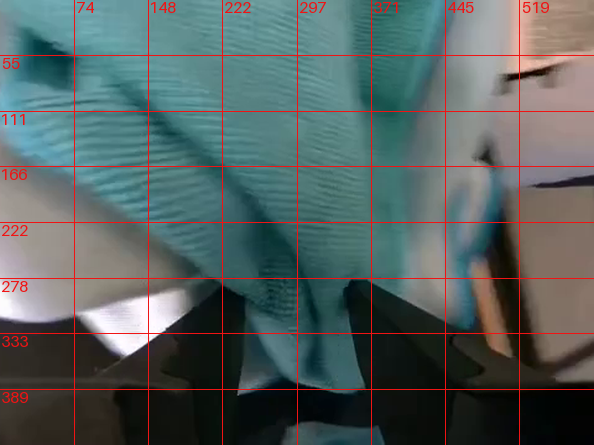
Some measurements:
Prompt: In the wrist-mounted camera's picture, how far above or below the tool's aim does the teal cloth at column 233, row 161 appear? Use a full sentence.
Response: Seen from the wrist camera, the teal cloth at column 233, row 161 sits off the gripper axis vertically, at 39 mm up.

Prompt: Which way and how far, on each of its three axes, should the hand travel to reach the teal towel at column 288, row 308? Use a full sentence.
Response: Measured from the fingertips in the gripper frame, the teal towel at column 288, row 308 lies 3 mm left, 1 mm down and 5 mm back.

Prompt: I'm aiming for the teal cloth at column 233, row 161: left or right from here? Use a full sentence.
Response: Relative to the end effector, the teal cloth at column 233, row 161 falls on the left.

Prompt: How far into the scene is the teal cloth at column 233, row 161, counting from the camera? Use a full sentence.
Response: The teal cloth at column 233, row 161 lies at roughly 88 mm from the camera.

